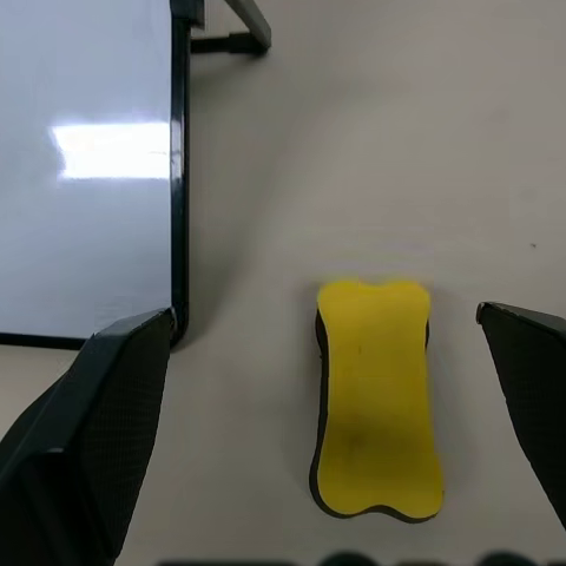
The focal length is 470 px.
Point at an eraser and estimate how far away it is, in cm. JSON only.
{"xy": [374, 397], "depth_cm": 13.4}
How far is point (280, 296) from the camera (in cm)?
16.0
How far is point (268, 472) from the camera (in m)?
0.145
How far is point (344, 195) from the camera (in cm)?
16.6
